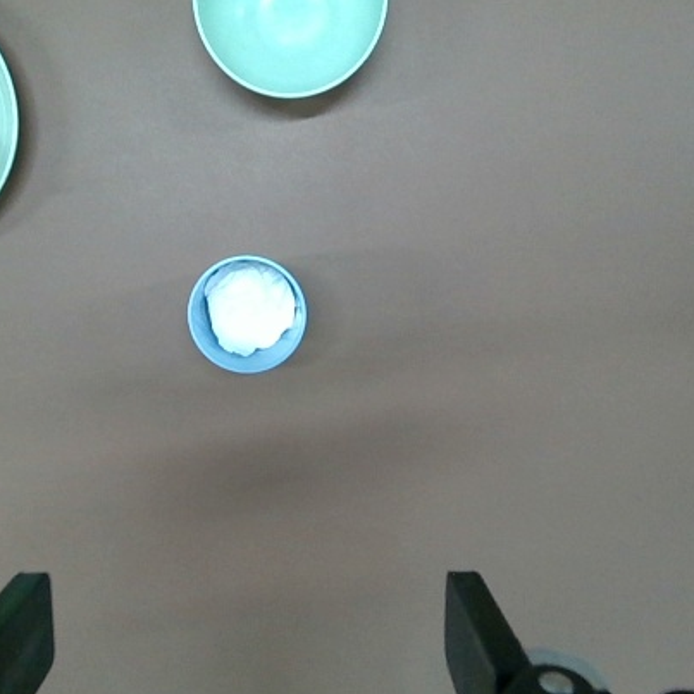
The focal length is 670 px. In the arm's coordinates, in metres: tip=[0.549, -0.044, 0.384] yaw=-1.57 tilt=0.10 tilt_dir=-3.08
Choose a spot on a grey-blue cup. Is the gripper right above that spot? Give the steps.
Grey-blue cup: pixel (262, 360)
Where the gripper would land: (276, 326)
Offset right in the picture ≈ -0.011 m
Offset up in the picture ≈ -0.025 m
Picture right, in the arm's axes = (cos(yaw), sin(yaw)) = (cos(-1.57), sin(-1.57)) = (0.001, -1.000)
Picture up, in the arm's axes = (-sin(yaw), cos(yaw)) = (1.000, 0.001)
Move = offset right * picture right + offset up * picture up = -0.011 * (0.001, -1.000) + (-0.025) * (1.000, 0.001) = (-0.025, 0.011) m
Target = tip + move = (0.549, -0.044) + (-0.025, 0.011) = (0.524, -0.033) m
Distance to move = sqrt((-0.025)^2 + 0.011^2) = 0.027 m
Lined up (within 0.02 m)? 0.027 >= 0.02, so no
